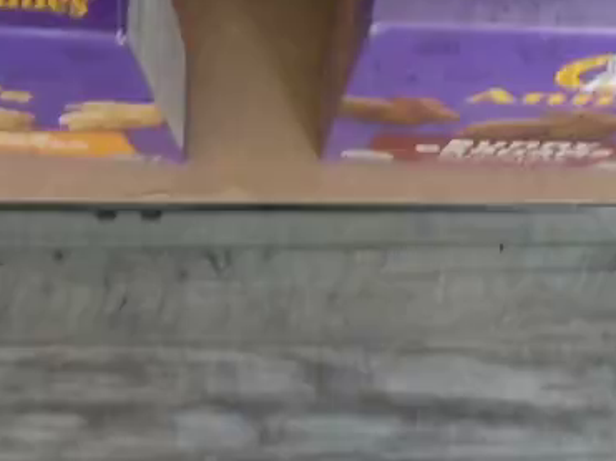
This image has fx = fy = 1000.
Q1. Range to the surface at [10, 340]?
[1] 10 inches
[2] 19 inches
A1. 2

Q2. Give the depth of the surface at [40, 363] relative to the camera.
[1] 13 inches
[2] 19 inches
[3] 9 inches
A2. 2

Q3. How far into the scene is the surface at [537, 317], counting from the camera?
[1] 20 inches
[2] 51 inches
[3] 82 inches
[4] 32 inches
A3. 1

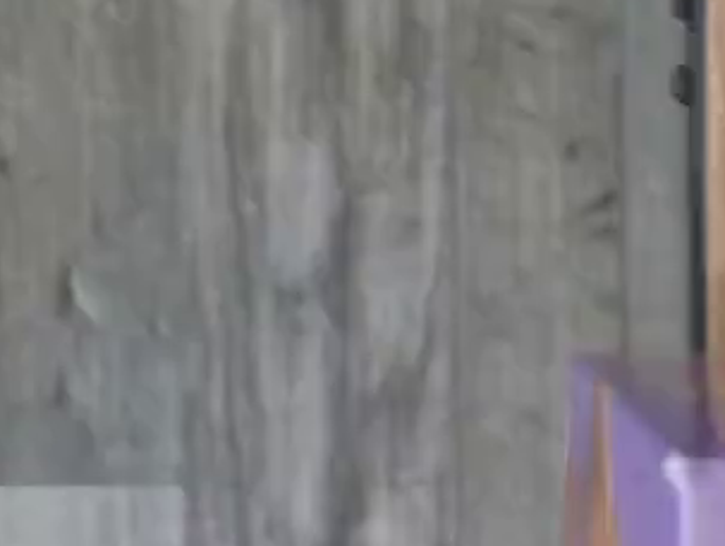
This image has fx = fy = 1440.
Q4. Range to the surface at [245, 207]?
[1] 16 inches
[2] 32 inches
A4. 1

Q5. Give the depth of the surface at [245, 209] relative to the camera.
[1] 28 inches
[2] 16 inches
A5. 2

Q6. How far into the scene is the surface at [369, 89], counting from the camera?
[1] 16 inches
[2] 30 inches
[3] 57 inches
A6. 1

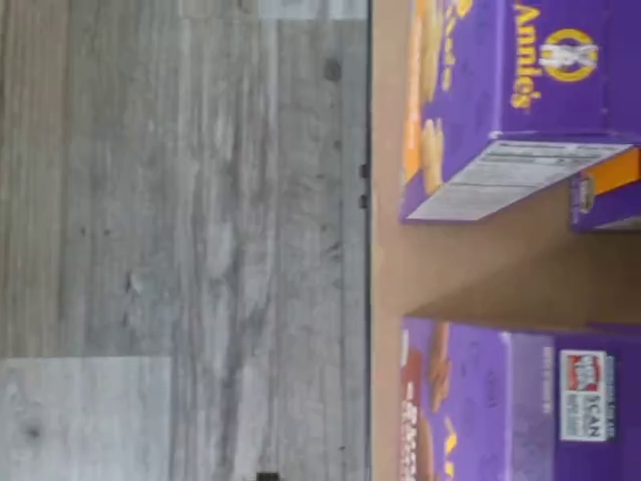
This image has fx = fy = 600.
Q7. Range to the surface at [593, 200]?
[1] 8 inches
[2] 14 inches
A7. 2

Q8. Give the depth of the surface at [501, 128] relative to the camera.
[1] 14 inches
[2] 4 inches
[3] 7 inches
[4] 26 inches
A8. 3

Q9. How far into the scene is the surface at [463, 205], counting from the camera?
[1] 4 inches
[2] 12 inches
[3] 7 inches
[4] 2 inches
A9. 2

